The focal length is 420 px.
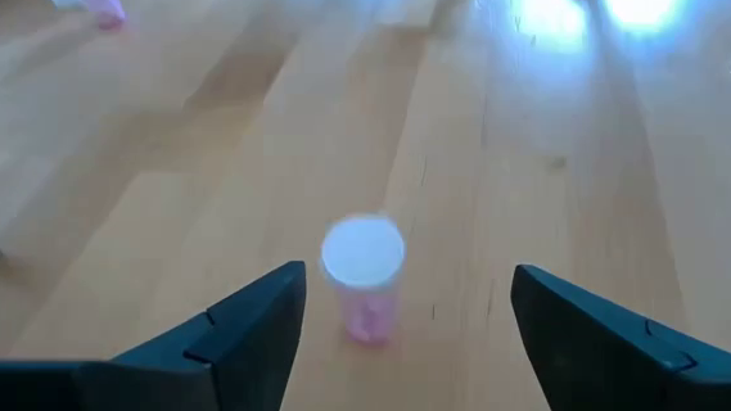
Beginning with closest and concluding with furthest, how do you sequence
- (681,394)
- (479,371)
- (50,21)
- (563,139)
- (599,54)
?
(681,394), (479,371), (563,139), (599,54), (50,21)

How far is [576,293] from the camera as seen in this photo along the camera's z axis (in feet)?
0.27

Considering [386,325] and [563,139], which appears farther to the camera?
[563,139]

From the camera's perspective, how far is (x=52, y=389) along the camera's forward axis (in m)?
0.04

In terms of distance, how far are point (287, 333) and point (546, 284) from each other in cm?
5.5

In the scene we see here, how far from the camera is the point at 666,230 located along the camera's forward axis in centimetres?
20.5

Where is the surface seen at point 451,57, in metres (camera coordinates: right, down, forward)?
(0.061, -0.106, 0.295)

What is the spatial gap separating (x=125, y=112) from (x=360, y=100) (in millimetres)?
153

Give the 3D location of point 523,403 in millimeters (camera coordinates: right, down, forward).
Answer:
(62, 78, 161)

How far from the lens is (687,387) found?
5.1 cm

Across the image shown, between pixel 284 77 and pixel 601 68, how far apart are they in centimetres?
21.9

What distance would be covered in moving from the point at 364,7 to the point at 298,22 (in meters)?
0.06

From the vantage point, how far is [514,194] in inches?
8.71

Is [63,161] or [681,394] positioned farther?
[63,161]

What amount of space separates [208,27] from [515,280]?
31.9 cm

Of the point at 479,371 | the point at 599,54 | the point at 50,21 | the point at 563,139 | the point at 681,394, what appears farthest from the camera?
the point at 50,21

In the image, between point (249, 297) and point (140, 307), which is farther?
point (140, 307)

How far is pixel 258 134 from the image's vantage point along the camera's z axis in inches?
10.00

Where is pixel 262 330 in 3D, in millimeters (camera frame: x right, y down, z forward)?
(-18, 22, 75)

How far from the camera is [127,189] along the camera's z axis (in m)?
0.23

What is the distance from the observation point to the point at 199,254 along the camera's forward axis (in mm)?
205

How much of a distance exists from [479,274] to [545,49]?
0.19 meters

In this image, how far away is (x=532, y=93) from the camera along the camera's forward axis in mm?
270
